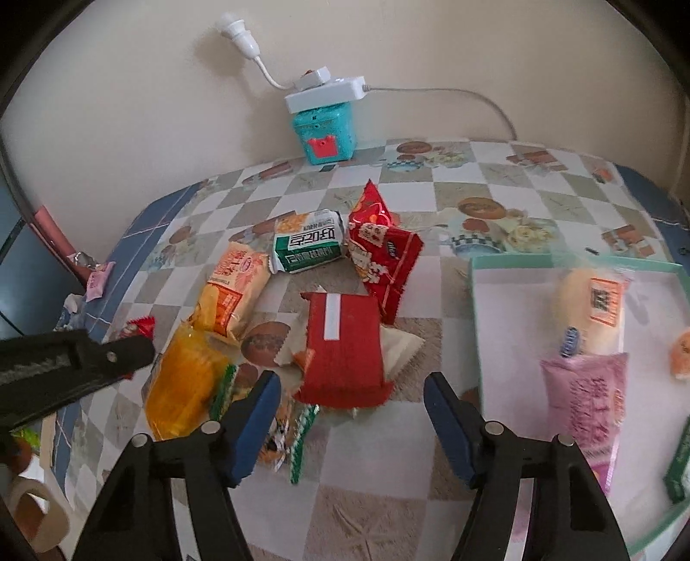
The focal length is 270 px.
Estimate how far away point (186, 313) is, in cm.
25.0
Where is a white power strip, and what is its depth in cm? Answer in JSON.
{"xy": [327, 95], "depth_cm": 28.0}
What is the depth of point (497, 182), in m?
0.26
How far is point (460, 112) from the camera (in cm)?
31.2
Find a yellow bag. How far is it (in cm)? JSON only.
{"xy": [186, 380], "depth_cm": 15.3}
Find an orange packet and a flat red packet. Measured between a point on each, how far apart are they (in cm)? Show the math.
Orange packet: at (235, 281), depth ≈ 21.3 cm
Flat red packet: at (342, 345), depth ≈ 14.2 cm
Difference in the image plane ≈ 10.4 cm
Depth difference = 21.3 - 14.2 = 7.1 cm
Straight-line distance = √(difference in the image plane² + depth difference²) = √(10.4² + 7.1²) = 12.6 cm
